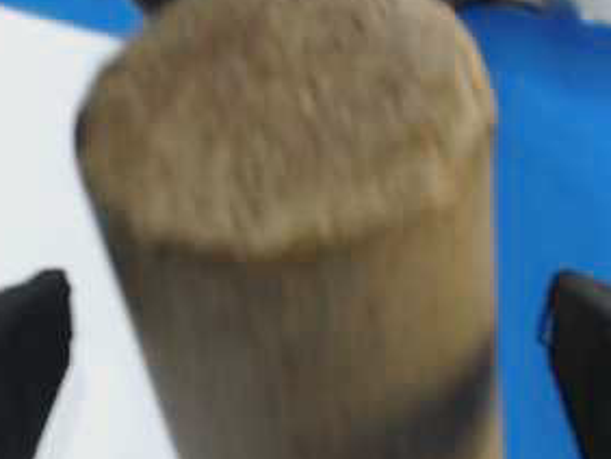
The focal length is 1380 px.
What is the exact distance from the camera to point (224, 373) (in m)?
0.13

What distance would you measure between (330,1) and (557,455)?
1.265ft

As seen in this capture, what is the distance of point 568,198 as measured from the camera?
0.62 meters

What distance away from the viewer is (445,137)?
0.12 metres

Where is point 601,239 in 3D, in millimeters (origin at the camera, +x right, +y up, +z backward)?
(130, -4, -606)

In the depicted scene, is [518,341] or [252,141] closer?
[252,141]

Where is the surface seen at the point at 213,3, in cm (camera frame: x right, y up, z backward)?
(-0.9, 2.2, -13.5)

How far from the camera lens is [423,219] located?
0.12m

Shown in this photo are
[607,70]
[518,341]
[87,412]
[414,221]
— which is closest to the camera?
[414,221]

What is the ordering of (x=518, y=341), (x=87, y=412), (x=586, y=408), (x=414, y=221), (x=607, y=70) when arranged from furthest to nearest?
(x=607, y=70) > (x=518, y=341) > (x=87, y=412) > (x=586, y=408) > (x=414, y=221)

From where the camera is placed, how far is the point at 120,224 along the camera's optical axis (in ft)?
0.41

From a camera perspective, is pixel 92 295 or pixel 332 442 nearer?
pixel 332 442

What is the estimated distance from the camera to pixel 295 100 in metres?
0.13

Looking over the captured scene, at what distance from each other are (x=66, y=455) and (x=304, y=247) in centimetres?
33.0

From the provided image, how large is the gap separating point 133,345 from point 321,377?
13.92 inches

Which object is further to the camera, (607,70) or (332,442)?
(607,70)

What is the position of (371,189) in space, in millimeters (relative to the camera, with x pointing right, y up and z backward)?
(6, 3, -120)

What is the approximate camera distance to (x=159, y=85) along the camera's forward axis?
0.425 feet

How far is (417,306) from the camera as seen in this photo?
0.13m

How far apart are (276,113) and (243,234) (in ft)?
0.04

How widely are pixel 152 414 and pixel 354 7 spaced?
13.30 inches

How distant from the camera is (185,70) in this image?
0.13 meters

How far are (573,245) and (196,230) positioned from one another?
0.49 m
